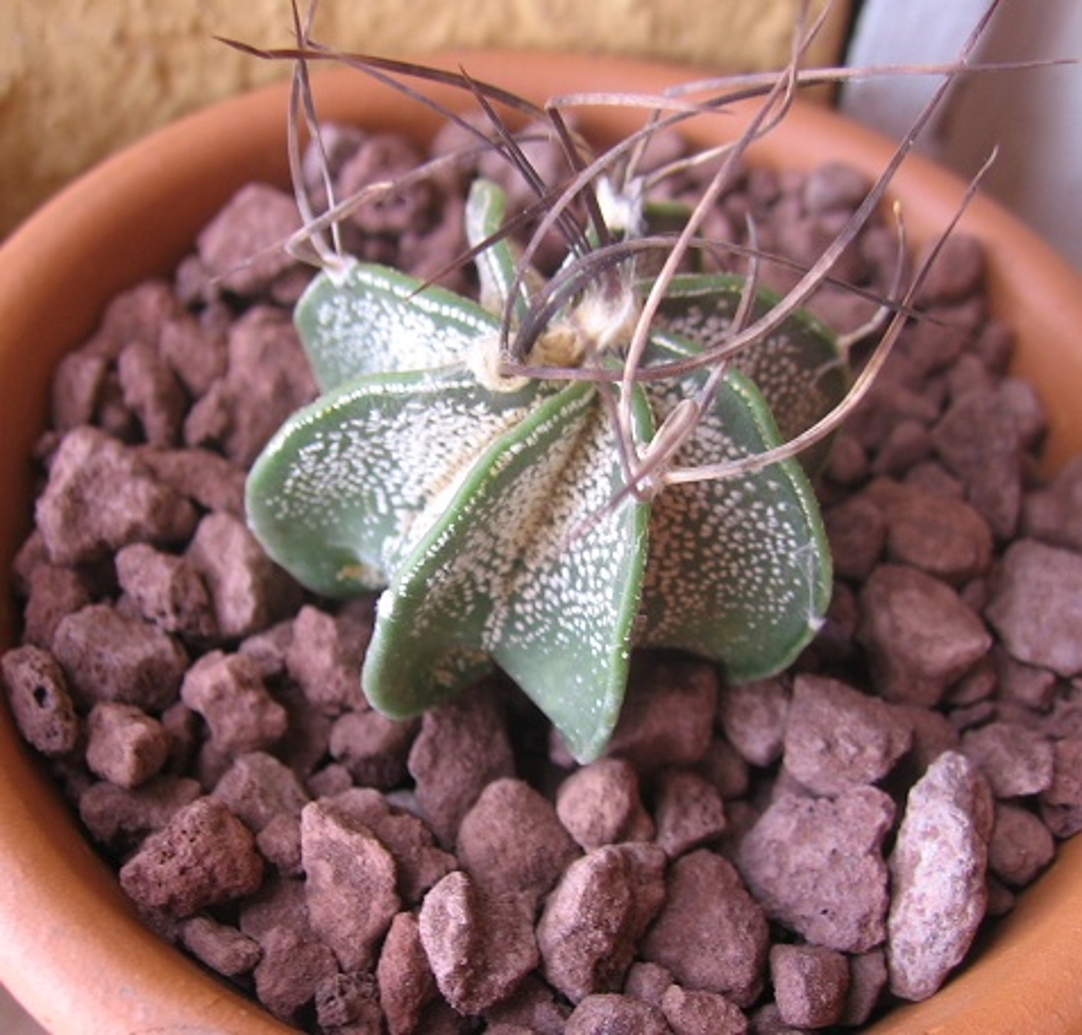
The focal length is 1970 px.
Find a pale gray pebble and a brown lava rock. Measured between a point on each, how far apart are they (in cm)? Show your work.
Pale gray pebble: pixel (937, 874), depth: about 18.2 cm
Brown lava rock: pixel (193, 861), depth: about 18.2 cm
Difference across the image: about 6.9 cm
Depth difference = 18.2 - 18.2 = 0.0 cm
Straight-line distance = sqrt(difference across the image^2 + depth difference^2) = sqrt(6.9^2 + 0.0^2) = 6.9 cm
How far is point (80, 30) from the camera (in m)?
0.242
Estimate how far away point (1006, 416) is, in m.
0.226
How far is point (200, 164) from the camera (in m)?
0.236
